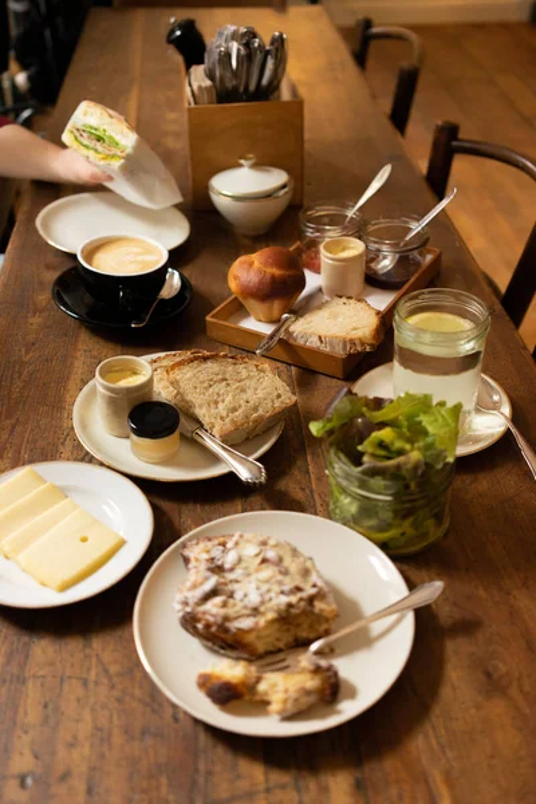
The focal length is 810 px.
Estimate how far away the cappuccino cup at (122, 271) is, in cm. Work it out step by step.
Opposite edges: (77, 268), (168, 268)
Real size ≈ 14.8 cm
Size in the image = 168 - 77 = 91 px
Depth = focal length * real size / size in the image = 810 * 14.8 / 91 = 131.7 cm
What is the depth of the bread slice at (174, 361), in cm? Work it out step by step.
Opposite edges: (151, 355), (208, 355)
Real size ≈ 8.1 cm
Size in the image = 208 - 151 = 57 px
Depth = focal length * real size / size in the image = 810 * 8.1 / 57 = 115.1 cm
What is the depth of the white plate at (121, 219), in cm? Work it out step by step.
Opposite edges: (35, 225), (188, 219)
Real size ≈ 30.8 cm
Size in the image = sqrt((188 - 35)^2 + (225 - 219)^2) = 153 px
Depth = focal length * real size / size in the image = 810 * 30.8 / 153 = 163.1 cm
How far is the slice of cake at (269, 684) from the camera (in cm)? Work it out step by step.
Opposite edges: (200, 690), (340, 682)
Real size ≈ 12.6 cm
Size in the image = sqrt((340 - 200)^2 + (690 - 682)^2) = 140 px
Depth = focal length * real size / size in the image = 810 * 12.6 / 140 = 72.9 cm
